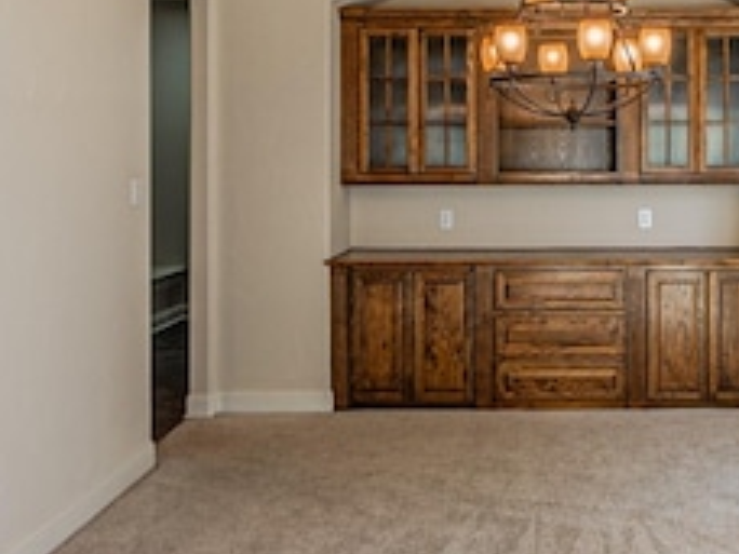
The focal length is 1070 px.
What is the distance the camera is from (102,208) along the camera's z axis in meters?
4.56

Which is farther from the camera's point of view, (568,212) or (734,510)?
(568,212)

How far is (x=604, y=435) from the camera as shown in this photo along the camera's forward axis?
545 cm

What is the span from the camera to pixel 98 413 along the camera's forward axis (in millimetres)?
4640

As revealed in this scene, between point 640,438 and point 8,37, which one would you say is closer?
point 8,37

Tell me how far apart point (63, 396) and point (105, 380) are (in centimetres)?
41

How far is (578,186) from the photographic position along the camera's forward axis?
21.2 feet

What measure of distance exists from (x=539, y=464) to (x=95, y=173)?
2.35 metres

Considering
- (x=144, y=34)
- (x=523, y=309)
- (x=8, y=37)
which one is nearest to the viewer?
(x=8, y=37)

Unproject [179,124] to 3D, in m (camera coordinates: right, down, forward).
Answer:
(-1.47, -1.24, 8.73)

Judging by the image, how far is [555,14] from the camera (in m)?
5.66

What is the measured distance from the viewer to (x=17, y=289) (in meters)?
3.87

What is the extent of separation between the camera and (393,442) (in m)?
5.51

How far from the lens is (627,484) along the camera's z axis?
4.65 m

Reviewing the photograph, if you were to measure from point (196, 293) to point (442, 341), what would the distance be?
1394 mm

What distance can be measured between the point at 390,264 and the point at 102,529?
7.32 ft

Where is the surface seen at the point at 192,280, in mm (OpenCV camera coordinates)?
(-950, -2, 6176)

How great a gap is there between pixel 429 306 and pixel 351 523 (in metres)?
1.93

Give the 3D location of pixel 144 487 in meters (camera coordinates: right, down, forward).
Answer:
(-0.94, 0.89, 4.95)

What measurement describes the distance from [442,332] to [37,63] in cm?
288

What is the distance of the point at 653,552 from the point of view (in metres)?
3.86

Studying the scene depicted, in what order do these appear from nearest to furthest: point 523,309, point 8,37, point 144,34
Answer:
point 8,37
point 144,34
point 523,309

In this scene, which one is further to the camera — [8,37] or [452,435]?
[452,435]
